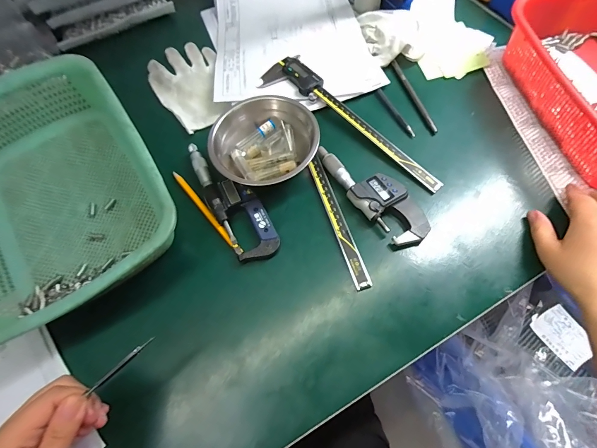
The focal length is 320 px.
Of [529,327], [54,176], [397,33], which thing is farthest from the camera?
[529,327]

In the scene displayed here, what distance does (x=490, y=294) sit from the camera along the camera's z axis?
1.091ft

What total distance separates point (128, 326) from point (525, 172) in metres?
0.485

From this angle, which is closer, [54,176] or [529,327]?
[54,176]

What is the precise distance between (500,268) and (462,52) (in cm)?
31.7

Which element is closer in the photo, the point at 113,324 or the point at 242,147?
the point at 113,324

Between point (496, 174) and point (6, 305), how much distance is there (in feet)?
1.850

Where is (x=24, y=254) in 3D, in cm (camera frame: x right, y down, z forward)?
(-30.6, 3.3, 35.8)

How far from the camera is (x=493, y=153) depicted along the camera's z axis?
0.400m

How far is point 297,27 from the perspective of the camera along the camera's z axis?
507 mm

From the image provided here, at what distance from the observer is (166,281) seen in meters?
0.356

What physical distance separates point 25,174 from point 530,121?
639 mm

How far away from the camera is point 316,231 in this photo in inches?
14.61

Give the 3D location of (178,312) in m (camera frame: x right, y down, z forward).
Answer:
(-0.130, 0.096, 0.347)

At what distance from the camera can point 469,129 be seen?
1.368ft

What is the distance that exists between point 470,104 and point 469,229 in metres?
0.183

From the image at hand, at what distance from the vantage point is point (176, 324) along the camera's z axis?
0.346 meters

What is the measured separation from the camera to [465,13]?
49.5 centimetres

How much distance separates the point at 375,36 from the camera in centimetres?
47.4

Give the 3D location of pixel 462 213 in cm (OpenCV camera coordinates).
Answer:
(19.0, -1.2, 37.2)

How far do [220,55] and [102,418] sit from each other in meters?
0.474

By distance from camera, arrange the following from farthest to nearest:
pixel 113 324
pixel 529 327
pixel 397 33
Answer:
pixel 529 327 > pixel 397 33 > pixel 113 324

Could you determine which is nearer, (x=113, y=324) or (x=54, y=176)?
(x=113, y=324)
